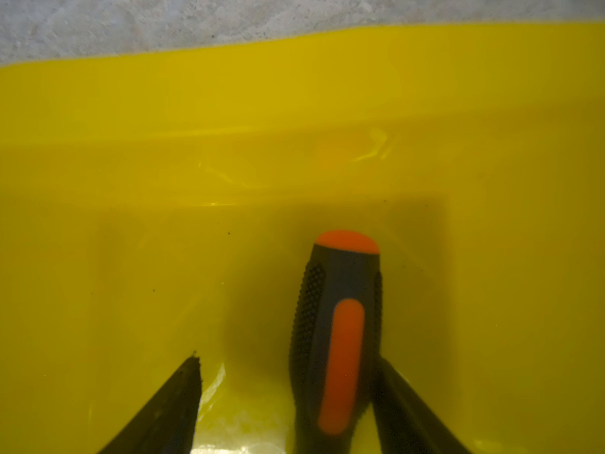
* **camera range to pixel (100, 342):** 0.11 m.
* **pixel (153, 262) depth estimate:** 0.11 m.
* **pixel (18, 118) or pixel (160, 341) in front:** Pixel (18, 118).
* **pixel (183, 280) to pixel (100, 342) straight line:** 0.05 m.
* **sensor-to-pixel (74, 50) distance:** 0.12 m.
* **Euclidean pixel (153, 262)–pixel (74, 50):** 0.11 m.
* **depth of pixel (107, 432):** 0.11 m.
